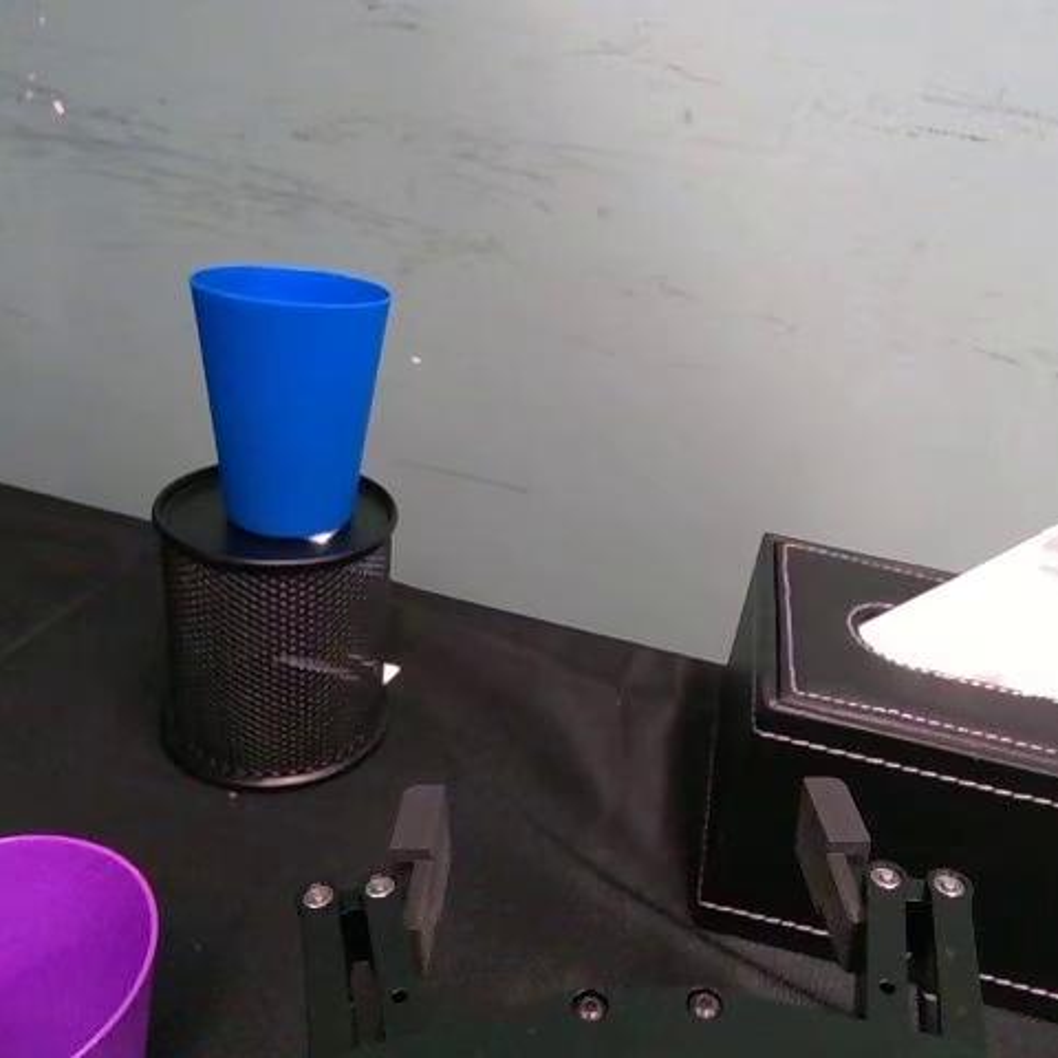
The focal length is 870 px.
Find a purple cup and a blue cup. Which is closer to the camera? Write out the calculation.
Purple cup: pixel (1, 951), depth ≈ 19.5 cm
Blue cup: pixel (292, 397), depth ≈ 26.9 cm
Compare the depths: 19.5 < 26.9
Closer to the camera: purple cup
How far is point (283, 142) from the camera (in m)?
0.659
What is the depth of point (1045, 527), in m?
0.630
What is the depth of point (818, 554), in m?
0.357
